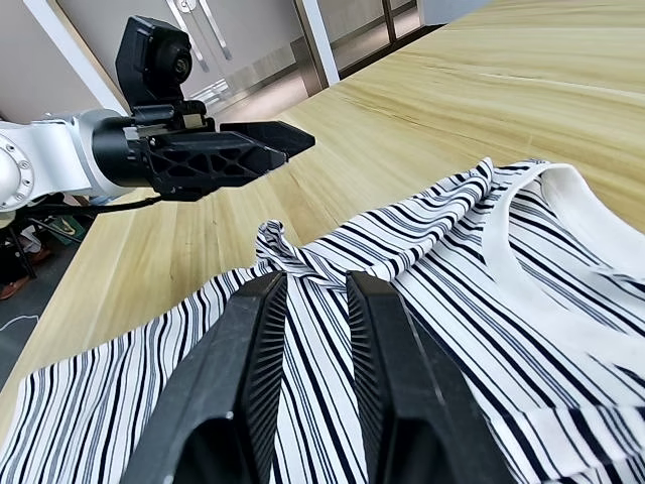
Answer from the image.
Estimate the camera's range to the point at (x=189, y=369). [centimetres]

6.1 centimetres

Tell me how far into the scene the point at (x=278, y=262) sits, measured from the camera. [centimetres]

26.7 centimetres

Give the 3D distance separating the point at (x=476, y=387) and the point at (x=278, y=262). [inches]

6.8 inches

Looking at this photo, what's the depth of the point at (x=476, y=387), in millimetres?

149 millimetres

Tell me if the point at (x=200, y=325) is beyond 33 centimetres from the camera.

nope

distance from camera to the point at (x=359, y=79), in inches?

26.6 inches

